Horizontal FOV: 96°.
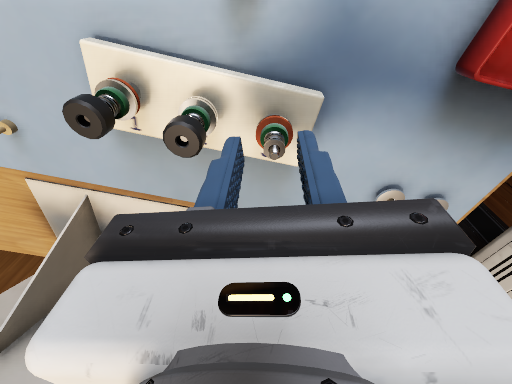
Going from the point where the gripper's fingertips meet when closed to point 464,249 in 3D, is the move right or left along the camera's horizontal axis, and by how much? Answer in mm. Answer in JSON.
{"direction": "right", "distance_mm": 44}

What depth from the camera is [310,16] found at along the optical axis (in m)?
0.19

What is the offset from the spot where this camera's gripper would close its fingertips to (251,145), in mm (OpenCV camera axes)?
(-14, -19, 88)

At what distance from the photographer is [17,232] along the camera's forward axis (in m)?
0.42

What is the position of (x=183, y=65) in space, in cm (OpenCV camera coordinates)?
(-6.4, -11.1, 20.4)

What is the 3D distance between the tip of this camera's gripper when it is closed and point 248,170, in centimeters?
13.4

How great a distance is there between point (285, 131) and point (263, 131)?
0.062 feet

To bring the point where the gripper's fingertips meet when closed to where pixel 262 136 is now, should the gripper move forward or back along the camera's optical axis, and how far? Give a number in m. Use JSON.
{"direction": "forward", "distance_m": 0.041}

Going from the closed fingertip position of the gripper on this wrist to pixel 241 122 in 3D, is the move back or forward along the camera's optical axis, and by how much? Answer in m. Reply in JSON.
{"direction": "forward", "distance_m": 0.073}

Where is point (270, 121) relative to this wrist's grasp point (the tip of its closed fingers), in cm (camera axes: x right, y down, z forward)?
(0.3, -3.0, 4.1)

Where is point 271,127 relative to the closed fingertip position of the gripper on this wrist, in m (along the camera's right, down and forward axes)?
(0.004, -0.023, 0.036)

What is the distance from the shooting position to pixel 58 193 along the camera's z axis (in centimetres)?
34.8

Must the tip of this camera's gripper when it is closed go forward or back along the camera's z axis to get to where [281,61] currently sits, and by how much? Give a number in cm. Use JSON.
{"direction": "forward", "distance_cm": 5.4}

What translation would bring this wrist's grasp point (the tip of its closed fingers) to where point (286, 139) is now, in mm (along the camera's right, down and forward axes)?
(17, -14, 42)

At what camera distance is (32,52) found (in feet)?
0.73

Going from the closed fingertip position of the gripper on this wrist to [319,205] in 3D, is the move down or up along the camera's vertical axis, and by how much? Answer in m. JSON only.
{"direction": "down", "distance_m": 0.036}

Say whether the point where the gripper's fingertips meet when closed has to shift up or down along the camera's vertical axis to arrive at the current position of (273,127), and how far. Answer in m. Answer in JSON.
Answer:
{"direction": "up", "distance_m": 0.023}

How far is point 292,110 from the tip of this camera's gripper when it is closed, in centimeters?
8.2
